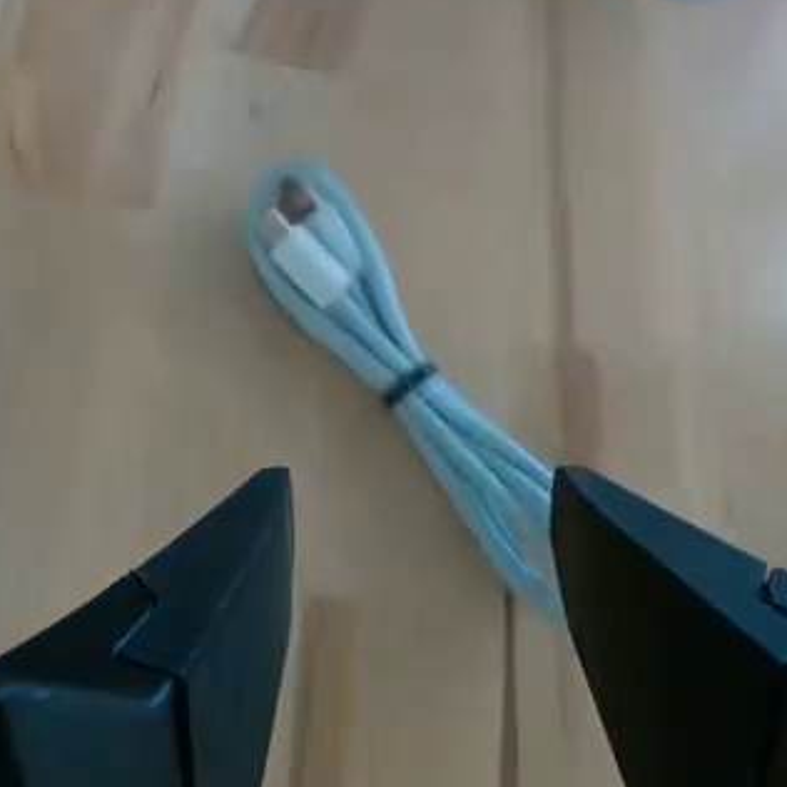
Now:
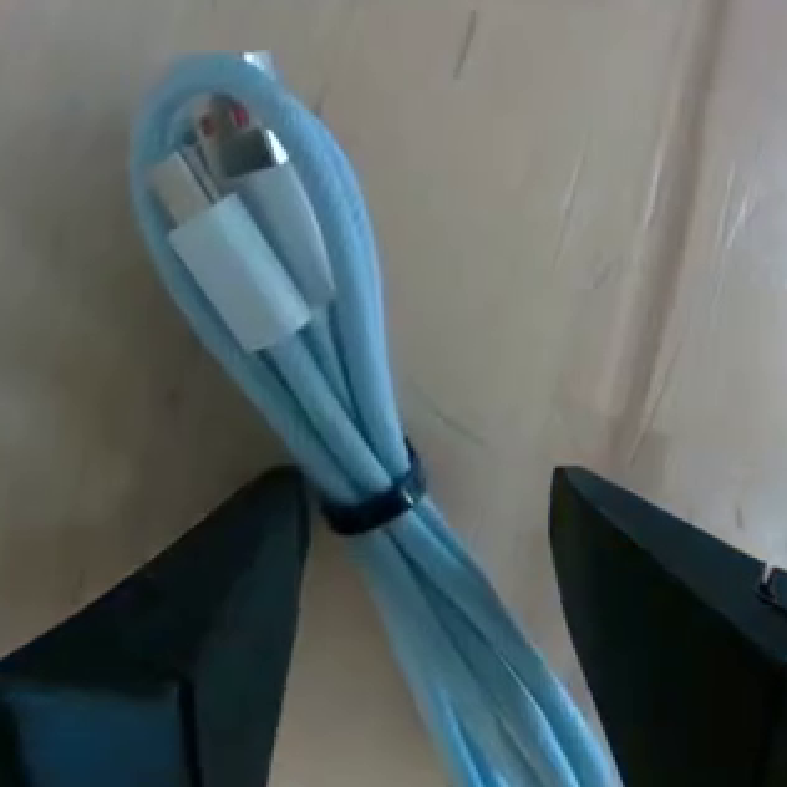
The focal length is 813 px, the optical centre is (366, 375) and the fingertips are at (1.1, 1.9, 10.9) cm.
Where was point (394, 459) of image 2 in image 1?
[413, 357]
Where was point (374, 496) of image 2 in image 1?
[405, 375]
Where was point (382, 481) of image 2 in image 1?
[407, 366]
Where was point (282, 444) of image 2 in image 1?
[346, 364]
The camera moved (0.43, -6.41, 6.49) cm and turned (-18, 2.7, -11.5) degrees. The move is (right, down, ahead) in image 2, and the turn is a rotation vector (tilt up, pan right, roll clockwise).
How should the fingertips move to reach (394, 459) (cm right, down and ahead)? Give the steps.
Match in image 1: (413, 357)
Lens distortion: small
Corrected for the turn = (413, 357) rotated by (18, -2.7, 11.5) degrees = (406, 100)
Disparity in y = 100 - 459 = -359 px
Pixels from centre = 100 - 375 = -275 px
Depth = (focal length × move down - pixels from centre × move ahead) / disparity = (813 × (-6.41) - (-275) × 6.49) / (-359) = (-5211.33 - (-1784.75)) / (-359) = -3426.58 / (-359) = 9.5 cm
Right of the camera = (x - centre x) × depth / focal length = (394 - 366) × 9.5 / 813 = 0.3 cm
Down from the camera = (y - centre y) × depth / focal length = (459 - 375) × 9.5 / 813 = 1.0 cm
From the fingertips = (right, down, depth) - fingertips = (0.3, 1.0, 9.5) - (1.1, 1.9, 10.9) = (-0.8, -0.9, -1.4) cm
Between the fingers? maybe
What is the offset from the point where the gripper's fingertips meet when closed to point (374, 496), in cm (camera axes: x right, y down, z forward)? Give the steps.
Match in image 1: (405, 375)
Lens distortion: small
Corrected for the turn = (405, 375) rotated by (18, -2.7, 11.5) degrees = (393, 117)
Disparity in y = 117 - 496 = -379 px
Pixels from centre = 117 - 375 = -258 px
Depth = (focal length × move down - pixels from centre × move ahead) / disparity = (813 × (-6.41) - (-258) × 6.49) / (-379) = (-5211.33 - (-1674.42)) / (-379) = -3536.91 / (-379) = 9.3 cm
Right of the camera = (x - centre x) × depth / focal length = (374 - 366) × 9.3 / 813 = 0.1 cm
Down from the camera = (y - centre y) × depth / focal length = (496 - 375) × 9.3 / 813 = 1.4 cm
From the fingertips = (right, down, depth) - fingertips = (0.1, 1.4, 9.3) - (1.1, 1.9, 10.9) = (-1.0, -0.5, -1.6) cm
Between the fingers? yes
